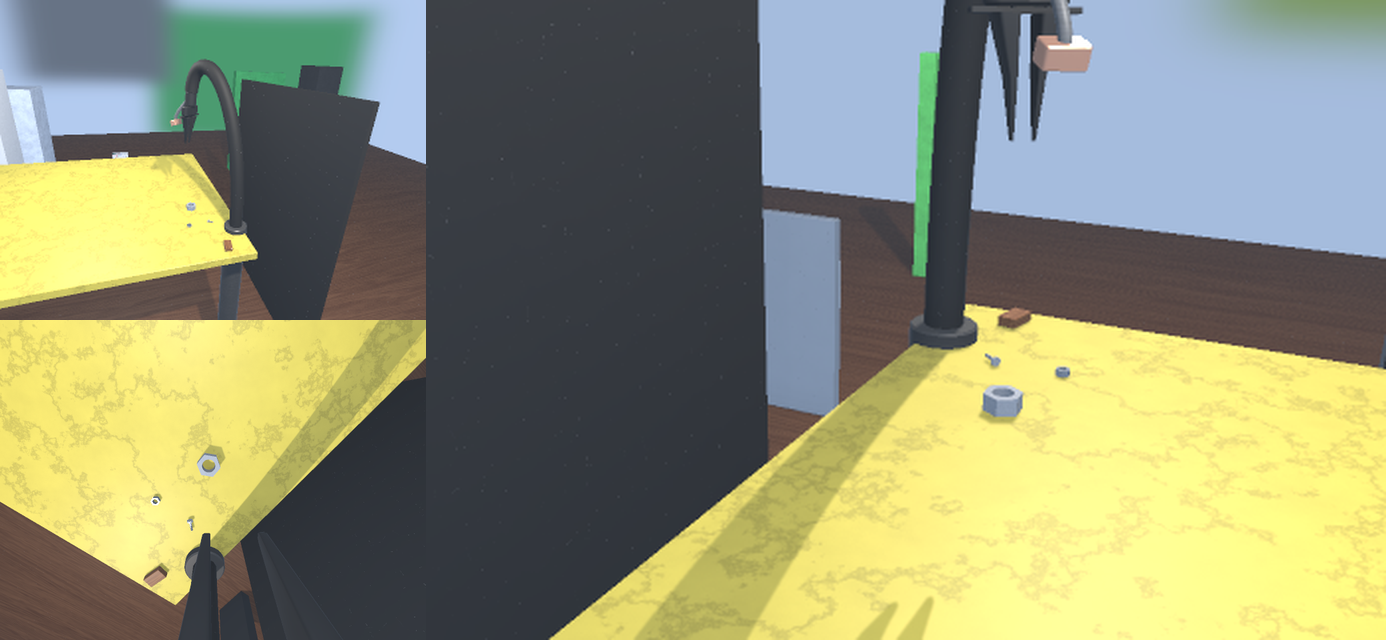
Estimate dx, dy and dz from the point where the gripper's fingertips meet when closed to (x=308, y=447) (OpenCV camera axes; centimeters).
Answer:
(17.3, -8.6, 28.7)

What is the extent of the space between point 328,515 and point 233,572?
0.986 meters

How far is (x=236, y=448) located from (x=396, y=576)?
48.9 cm

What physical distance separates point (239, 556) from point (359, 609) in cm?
100.9

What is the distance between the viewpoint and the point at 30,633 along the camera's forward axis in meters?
1.652

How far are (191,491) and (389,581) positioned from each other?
0.515 meters

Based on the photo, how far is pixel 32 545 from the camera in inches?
54.60

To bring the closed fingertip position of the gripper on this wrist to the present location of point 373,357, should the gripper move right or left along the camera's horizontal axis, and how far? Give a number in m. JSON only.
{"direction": "right", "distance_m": 0.259}

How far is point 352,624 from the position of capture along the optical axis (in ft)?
1.525

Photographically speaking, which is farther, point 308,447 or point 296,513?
point 296,513

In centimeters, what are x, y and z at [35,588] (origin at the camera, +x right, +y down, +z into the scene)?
(-137.8, 84.0, 150.6)

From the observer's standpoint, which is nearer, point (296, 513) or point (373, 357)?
point (373, 357)

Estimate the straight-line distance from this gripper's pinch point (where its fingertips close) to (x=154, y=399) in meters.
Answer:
0.326

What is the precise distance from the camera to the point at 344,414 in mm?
351

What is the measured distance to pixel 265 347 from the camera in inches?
12.51

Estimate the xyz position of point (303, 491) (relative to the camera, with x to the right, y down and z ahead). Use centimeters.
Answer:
(43.8, 5.6, 93.5)

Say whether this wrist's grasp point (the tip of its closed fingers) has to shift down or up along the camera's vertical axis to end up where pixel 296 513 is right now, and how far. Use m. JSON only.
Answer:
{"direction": "down", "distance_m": 0.129}

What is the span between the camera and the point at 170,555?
0.440 m

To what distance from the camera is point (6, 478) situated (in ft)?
1.251

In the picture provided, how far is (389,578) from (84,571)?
1766mm

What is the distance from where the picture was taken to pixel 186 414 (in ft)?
1.142

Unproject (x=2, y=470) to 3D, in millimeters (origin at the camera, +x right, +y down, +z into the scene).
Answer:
(-408, -19, 376)

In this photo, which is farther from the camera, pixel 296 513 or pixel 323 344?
pixel 296 513

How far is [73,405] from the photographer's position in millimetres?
342

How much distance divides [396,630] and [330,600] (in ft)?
0.494
